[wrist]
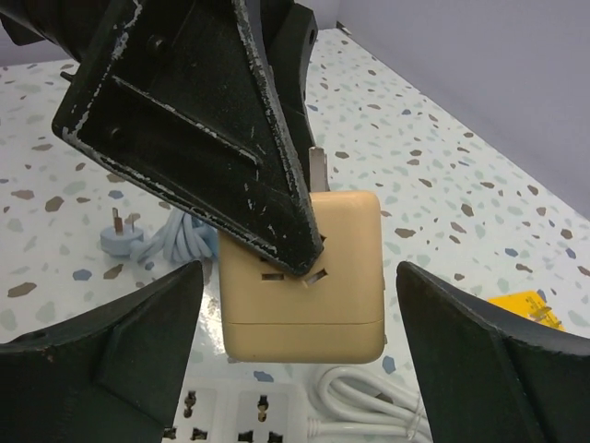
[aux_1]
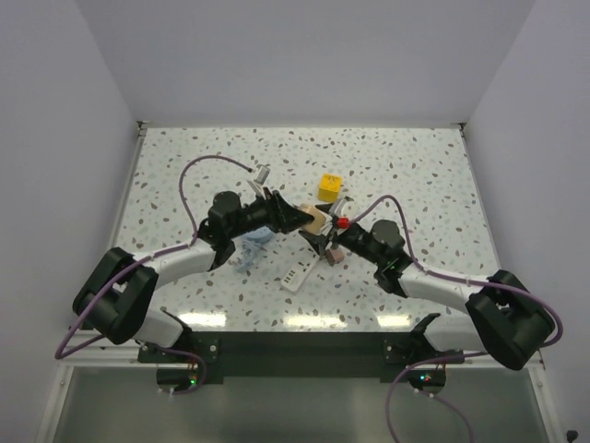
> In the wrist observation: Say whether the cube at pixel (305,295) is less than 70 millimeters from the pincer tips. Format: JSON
{"result": true}
